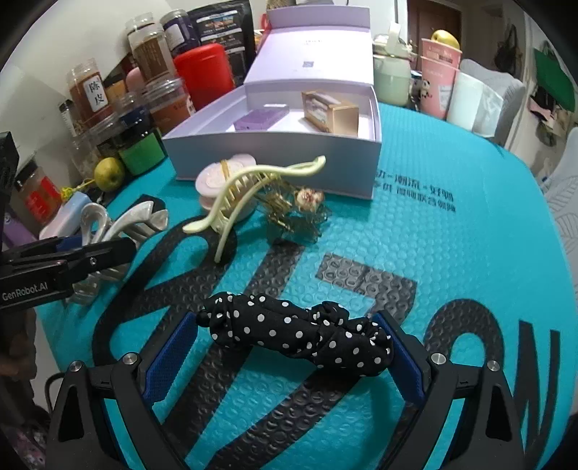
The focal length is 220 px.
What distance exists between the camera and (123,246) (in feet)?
0.418

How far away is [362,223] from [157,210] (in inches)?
8.15

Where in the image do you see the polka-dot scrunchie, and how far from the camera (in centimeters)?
(299, 332), 9.5 centimeters

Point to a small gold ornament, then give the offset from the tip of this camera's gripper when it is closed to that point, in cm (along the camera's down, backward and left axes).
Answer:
(296,208), offset (-6.4, -2.9, -0.8)

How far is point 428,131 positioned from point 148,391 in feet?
1.394

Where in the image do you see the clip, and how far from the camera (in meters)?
(119, 224), 0.125 meters

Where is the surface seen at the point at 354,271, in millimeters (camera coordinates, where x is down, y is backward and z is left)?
(17, -147, -48)

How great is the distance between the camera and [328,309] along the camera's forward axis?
4.00 inches

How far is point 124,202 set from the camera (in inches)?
9.29

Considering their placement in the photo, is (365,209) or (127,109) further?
(127,109)

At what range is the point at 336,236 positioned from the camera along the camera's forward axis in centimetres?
16.6

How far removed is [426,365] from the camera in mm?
62

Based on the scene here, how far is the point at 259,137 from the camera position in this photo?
0.561ft

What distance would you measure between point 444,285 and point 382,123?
272mm

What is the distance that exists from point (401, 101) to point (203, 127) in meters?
0.384

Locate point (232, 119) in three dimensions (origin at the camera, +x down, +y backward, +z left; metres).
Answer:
(-0.208, -0.314, 0.085)

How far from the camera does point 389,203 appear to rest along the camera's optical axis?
18.2 cm

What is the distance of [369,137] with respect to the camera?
25.3 cm

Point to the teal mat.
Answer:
[415,231]

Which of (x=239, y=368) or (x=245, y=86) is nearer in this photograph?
(x=239, y=368)

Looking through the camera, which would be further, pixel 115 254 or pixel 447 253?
pixel 447 253
